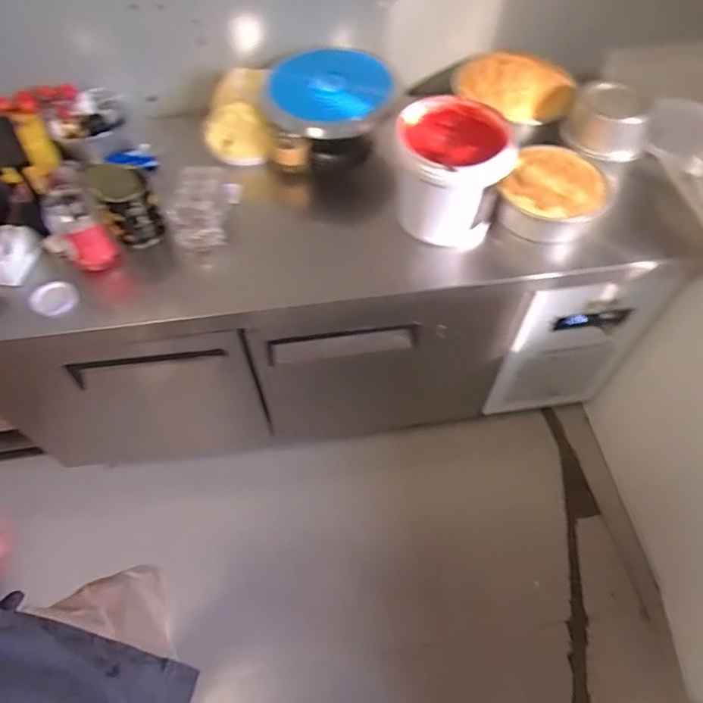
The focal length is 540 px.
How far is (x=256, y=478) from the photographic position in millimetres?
1711

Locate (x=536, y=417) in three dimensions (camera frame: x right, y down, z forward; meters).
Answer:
(0.569, 0.204, 1.670)

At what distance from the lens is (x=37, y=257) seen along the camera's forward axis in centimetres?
103.4

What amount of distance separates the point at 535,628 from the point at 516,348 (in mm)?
764

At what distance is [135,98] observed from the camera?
121.9 centimetres

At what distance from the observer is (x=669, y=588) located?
4.928 ft

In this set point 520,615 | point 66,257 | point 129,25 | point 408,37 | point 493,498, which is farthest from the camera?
point 493,498

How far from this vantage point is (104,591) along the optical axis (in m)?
0.70

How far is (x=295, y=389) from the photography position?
1.32m

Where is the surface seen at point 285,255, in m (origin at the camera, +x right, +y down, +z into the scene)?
(-0.139, -0.201, 1.143)

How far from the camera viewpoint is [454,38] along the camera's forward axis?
4.361ft

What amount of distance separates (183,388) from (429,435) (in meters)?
0.85

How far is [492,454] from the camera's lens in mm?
1687

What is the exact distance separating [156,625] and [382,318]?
0.64 metres

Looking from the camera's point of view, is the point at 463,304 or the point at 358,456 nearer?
the point at 463,304

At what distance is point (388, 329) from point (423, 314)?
82 mm

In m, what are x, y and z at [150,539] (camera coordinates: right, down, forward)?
(-0.613, 0.574, 1.657)

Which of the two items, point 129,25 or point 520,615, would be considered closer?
point 129,25

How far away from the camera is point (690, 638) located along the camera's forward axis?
144.6cm

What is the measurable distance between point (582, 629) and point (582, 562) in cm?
17.1

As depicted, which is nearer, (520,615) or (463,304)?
(463,304)

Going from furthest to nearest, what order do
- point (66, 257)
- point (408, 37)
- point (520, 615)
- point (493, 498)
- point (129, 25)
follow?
point (493, 498)
point (520, 615)
point (408, 37)
point (129, 25)
point (66, 257)

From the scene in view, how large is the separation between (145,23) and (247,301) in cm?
64.5
